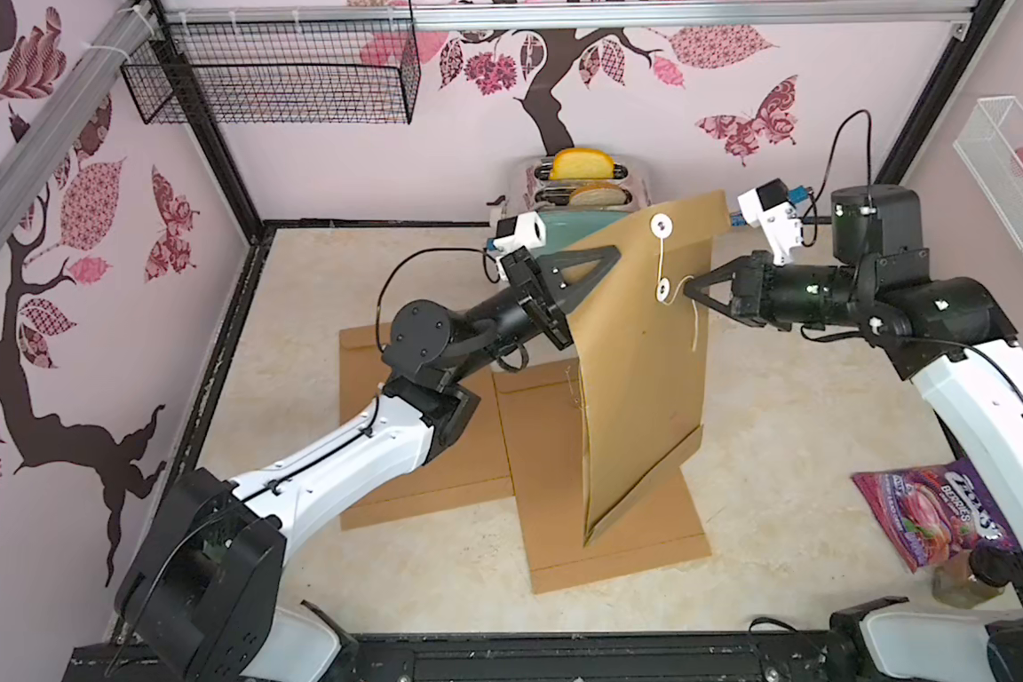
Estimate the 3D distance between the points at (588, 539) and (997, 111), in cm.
82.8
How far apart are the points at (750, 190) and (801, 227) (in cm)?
6.3
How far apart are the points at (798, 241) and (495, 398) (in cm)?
52.4
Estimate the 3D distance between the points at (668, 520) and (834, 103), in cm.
74.0
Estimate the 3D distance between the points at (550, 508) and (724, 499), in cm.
24.3
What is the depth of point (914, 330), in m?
0.491
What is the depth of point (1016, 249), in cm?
83.2
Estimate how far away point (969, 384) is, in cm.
46.1
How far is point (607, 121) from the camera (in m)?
1.118
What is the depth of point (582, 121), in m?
1.116
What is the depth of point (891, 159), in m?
1.151
